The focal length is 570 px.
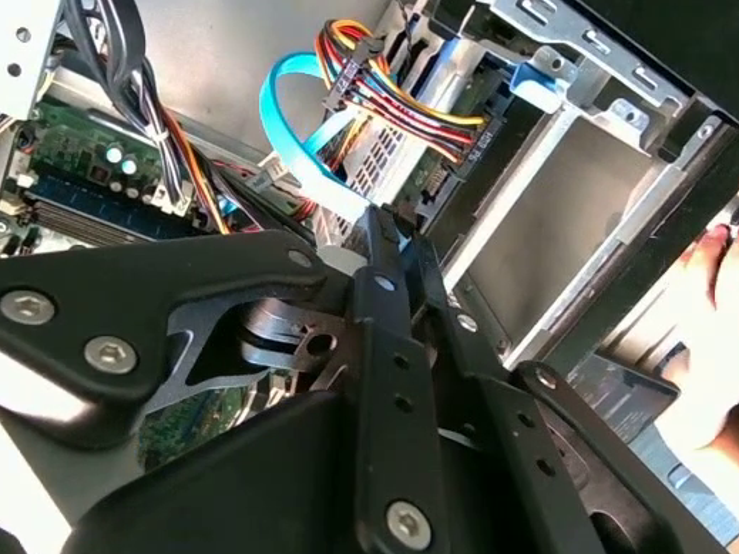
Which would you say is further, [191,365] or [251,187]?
[251,187]

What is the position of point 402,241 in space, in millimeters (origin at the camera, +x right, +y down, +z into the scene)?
(9, -10, 153)

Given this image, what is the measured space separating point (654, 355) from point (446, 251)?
36.7cm

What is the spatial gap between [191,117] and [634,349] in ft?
1.33

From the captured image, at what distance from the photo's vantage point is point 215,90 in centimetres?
32.1

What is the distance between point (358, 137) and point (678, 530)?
21.5 centimetres

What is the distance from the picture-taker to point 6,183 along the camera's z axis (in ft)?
0.95

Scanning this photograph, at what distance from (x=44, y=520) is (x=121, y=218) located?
0.885 ft

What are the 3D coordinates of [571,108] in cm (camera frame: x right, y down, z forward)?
(6.9, -5.8, 19.6)

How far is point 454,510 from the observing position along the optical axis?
0.254 feet

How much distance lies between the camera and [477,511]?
0.08m

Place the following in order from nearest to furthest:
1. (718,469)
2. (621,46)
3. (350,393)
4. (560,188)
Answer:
(350,393)
(621,46)
(560,188)
(718,469)

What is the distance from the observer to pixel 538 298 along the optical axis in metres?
0.26

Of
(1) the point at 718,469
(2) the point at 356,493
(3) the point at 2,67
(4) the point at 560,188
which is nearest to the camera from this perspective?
(2) the point at 356,493

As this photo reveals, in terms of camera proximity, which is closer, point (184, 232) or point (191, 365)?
point (191, 365)

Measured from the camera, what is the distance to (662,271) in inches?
8.53

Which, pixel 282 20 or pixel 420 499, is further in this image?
pixel 282 20

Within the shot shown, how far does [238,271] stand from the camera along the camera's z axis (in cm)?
9.9

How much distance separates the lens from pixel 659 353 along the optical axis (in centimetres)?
50.2

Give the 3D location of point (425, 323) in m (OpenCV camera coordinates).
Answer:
(0.012, 0.011, 0.127)

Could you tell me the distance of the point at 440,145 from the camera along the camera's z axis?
191mm

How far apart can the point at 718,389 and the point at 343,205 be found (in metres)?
0.47

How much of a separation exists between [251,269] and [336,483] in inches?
1.75
